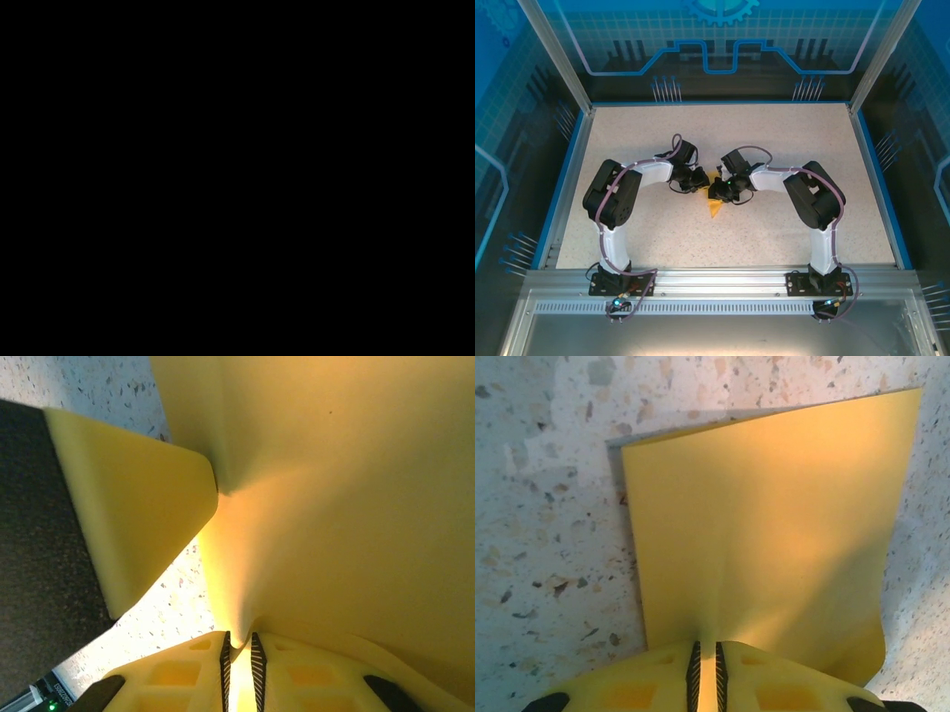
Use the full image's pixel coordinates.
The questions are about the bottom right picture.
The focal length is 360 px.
tip-to-sheet near 766,518 offset (m; positive means left and down and forward) ... [-0.01, -0.03, 0.01]
